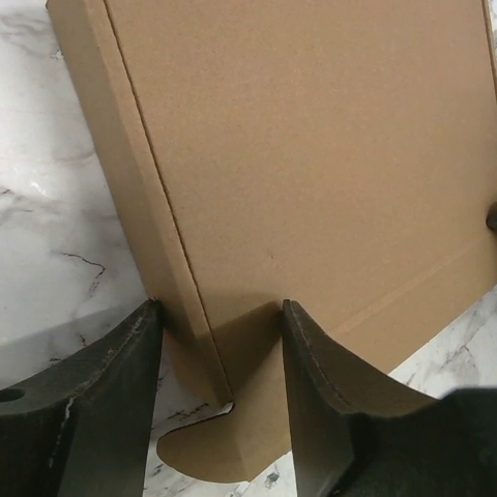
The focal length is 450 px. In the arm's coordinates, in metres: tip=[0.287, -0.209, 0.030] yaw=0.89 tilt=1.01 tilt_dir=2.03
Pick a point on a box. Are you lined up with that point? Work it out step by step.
Box: pixel (294, 118)
Spot straight below the gripper: (220, 310)
Error right in the image: about 0.021 m
Error up in the image: about 0.065 m
Image right, in the arm's axes = (cos(yaw), sin(yaw)) = (cos(0.89), sin(0.89)) = (0.629, 0.777)
Image up, in the arm's axes = (-sin(yaw), cos(yaw)) = (-0.777, 0.629)
Move = error right * image right + error up * image up = 0.021 * (0.629, 0.777) + 0.065 * (-0.777, 0.629) = (-0.037, 0.057) m
New position = tip + move = (0.287, -0.209) + (-0.037, 0.057) = (0.250, -0.152) m
Distance to move = sqrt((-0.037)^2 + 0.057^2) = 0.068 m
Lined up (within 0.02 m)? 0.068 >= 0.02, so no
